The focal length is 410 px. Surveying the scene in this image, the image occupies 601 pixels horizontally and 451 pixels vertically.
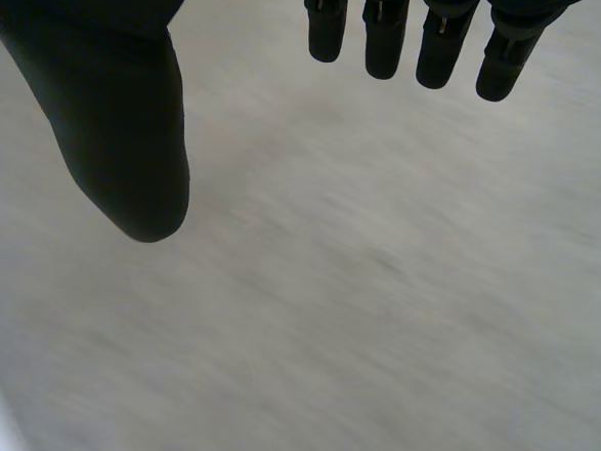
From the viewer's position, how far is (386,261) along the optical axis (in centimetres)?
64.0

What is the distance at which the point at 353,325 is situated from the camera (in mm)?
608

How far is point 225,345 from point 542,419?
0.464 meters

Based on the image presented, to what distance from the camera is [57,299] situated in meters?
0.627

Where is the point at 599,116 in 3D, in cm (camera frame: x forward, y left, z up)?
(72.9, -55.4, 20.2)

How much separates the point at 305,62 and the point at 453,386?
61.9cm

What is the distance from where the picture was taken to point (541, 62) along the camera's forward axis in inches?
30.41

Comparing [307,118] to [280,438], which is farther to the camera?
[307,118]

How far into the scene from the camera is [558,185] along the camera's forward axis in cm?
68.4

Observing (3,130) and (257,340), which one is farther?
(3,130)

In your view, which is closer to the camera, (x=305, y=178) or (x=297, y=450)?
(x=297, y=450)

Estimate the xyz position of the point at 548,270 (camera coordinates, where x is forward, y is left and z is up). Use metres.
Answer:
(0.633, -0.396, -0.071)

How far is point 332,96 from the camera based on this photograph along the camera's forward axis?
74.7 cm

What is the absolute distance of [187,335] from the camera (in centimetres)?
60.6

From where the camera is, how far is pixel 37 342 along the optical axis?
1.985 feet

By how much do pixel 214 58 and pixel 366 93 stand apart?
0.301m

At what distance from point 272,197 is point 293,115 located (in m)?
0.166

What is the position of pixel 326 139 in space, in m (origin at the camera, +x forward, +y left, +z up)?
(0.716, -0.046, 0.152)

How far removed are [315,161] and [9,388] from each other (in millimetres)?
576

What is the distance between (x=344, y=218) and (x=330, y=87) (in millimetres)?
263

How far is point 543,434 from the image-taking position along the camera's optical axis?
55.4 centimetres
